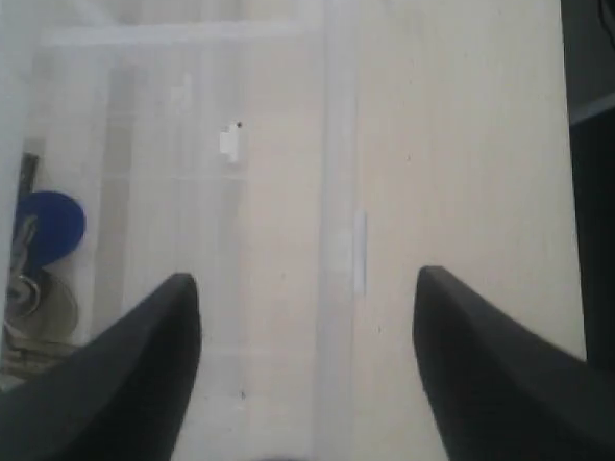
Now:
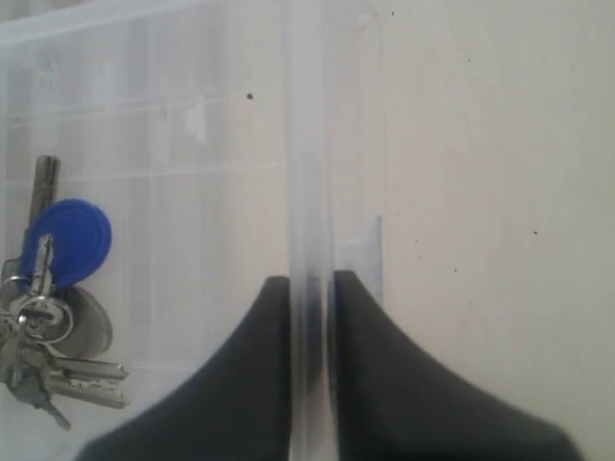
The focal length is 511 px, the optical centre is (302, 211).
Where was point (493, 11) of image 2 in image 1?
[435, 129]
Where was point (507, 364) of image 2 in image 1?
[419, 427]
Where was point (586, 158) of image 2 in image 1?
[496, 258]
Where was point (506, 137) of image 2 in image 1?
[436, 231]
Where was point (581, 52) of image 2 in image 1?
[499, 174]
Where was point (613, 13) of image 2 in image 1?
[525, 148]
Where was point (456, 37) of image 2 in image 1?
[404, 143]
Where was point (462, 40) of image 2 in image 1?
[409, 146]
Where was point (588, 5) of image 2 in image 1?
[507, 139]
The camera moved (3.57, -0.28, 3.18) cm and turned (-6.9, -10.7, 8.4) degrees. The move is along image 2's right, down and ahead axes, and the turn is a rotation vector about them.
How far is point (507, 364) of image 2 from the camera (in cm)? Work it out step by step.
Same point in image 1: (419, 427)
Lens distortion: small
Corrected for the turn = (419, 427) rotated by (6.9, 10.7, -8.4) degrees = (545, 343)
Parallax in x = 545 - 507 = 38 px
Pixels from centre = 545 - 302 = 243 px
Depth = (focal length * move right - pixels from centre * move ahead) / parallax = (511 * 3.57 - 243 * 3.18) / 38 = (1824.27 - 772.74) / 38 = 1051.53 / 38 = 27.7 cm
